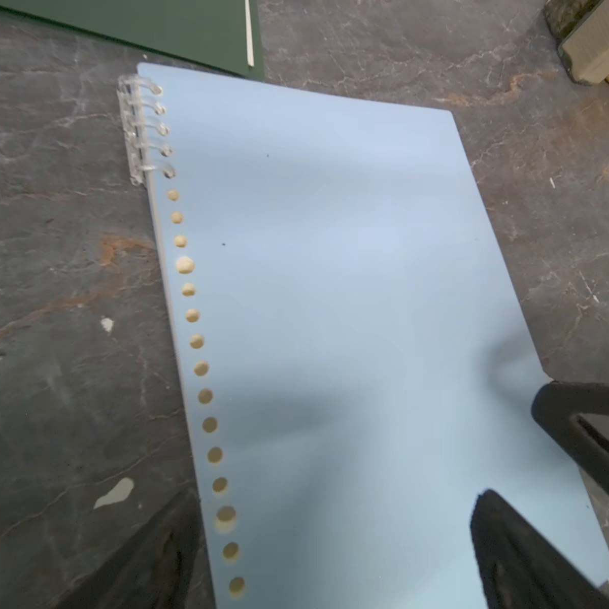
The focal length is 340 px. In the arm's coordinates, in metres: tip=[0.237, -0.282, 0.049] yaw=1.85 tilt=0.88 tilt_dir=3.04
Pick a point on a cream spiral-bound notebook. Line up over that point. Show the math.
Cream spiral-bound notebook: pixel (364, 377)
Where the gripper would land: (295, 481)
Offset right in the image: about 0.030 m
Offset up in the image: about 0.038 m
Image right, in the arm's axes = (cos(yaw), sin(yaw)) = (cos(1.85), sin(1.85)) = (-0.276, 0.961)
Image up, in the arm's axes = (-sin(yaw), cos(yaw)) = (-0.961, -0.276)
Move = offset right * image right + offset up * image up = 0.030 * (-0.276, 0.961) + 0.038 * (-0.961, -0.276) = (-0.045, 0.018) m
Target = tip + move = (0.237, -0.282) + (-0.045, 0.018) = (0.192, -0.264) m
Length of the move = sqrt((-0.045)^2 + 0.018^2) = 0.048 m
Already lined up (within 0.02 m)? 0.048 >= 0.02, so no
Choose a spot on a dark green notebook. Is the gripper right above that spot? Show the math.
Dark green notebook: pixel (198, 30)
Where the gripper would land: (295, 481)
Offset right in the image: about -0.060 m
Offset up in the image: about 0.198 m
Image right, in the arm's axes = (cos(yaw), sin(yaw)) = (cos(1.85), sin(1.85)) = (-0.276, 0.961)
Image up, in the arm's axes = (-sin(yaw), cos(yaw)) = (-0.961, -0.276)
Move = offset right * image right + offset up * image up = -0.060 * (-0.276, 0.961) + 0.198 * (-0.961, -0.276) = (-0.174, -0.112) m
Target = tip + move = (0.237, -0.282) + (-0.174, -0.112) = (0.063, -0.394) m
Length of the move = sqrt((-0.174)^2 + (-0.112)^2) = 0.207 m
Lined up (within 0.02 m)? 0.207 >= 0.02, so no
